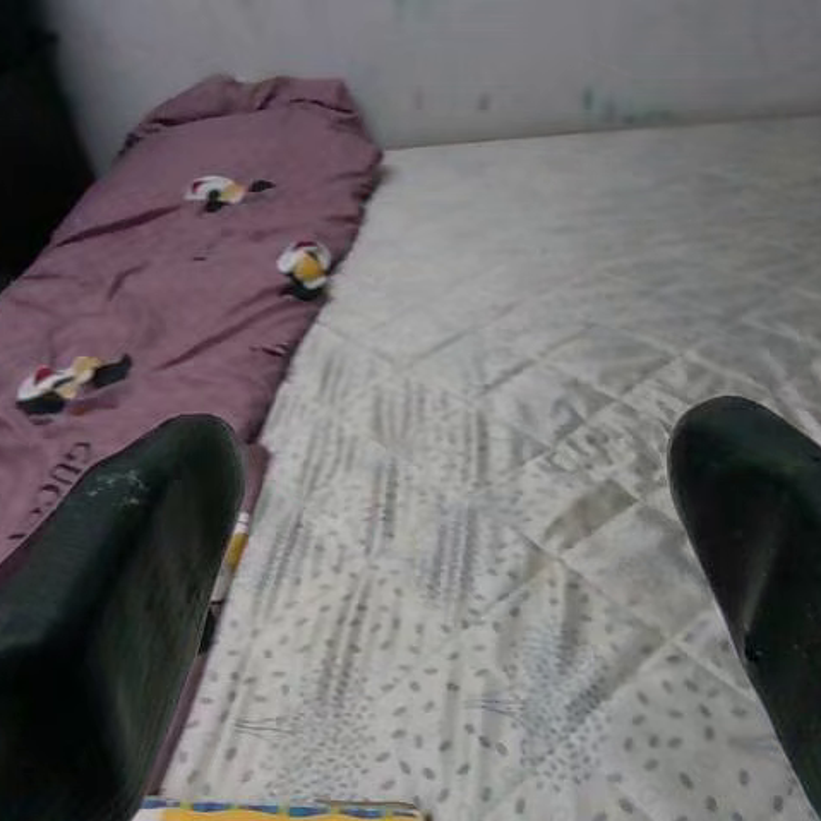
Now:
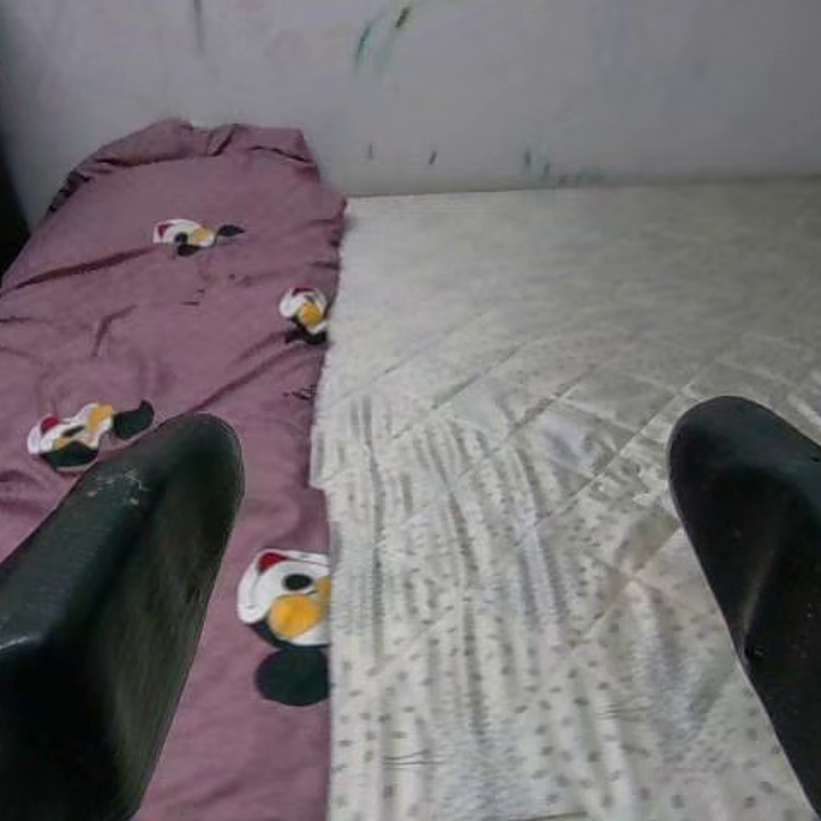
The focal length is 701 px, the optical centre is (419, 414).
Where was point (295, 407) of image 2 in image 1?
[264, 362]
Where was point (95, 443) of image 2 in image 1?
[73, 393]
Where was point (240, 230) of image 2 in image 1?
[271, 185]
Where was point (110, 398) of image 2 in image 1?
[101, 351]
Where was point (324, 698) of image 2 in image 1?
[203, 654]
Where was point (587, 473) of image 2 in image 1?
[545, 442]
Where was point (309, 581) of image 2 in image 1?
hidden
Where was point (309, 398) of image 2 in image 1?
[283, 354]
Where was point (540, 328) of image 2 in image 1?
[549, 283]
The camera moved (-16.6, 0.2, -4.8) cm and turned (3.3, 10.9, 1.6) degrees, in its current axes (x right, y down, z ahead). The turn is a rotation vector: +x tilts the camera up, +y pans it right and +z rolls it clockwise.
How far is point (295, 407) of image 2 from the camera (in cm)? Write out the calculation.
In image 1: (264, 362)
Lens distortion: small
With the camera's turn undone = (264, 362) rotated by (-3.3, -10.9, -1.6) degrees = (116, 407)
Parallax in x = 116 - 295 = -179 px
Pixels from centre = 116 - 419 = -303 px
Depth = (focal length * move right - pixels from centre * move ahead) / parallax = (701 * (-16.6) - (-303) * (-4.8)) / (-179) = (-11636.6 - 1454.4) / (-179) = -13091 / (-179) = 73.1 cm
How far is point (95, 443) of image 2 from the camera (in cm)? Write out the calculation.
In image 1: (73, 393)
Lens distortion: small
With the camera's turn undone = (73, 393) rotated by (-3.3, -10.9, -1.6) degrees = (-113, 446)
Parallax in x = -113 - 95 = -208 px
Pixels from centre = -113 - 419 = -532 px
Depth = (focal length * move right - pixels from centre * move ahead) / parallax = (701 * (-16.6) - (-532) * (-4.8)) / (-208) = (-11636.6 - 2553.6) / (-208) = -14190.2 / (-208) = 68.2 cm
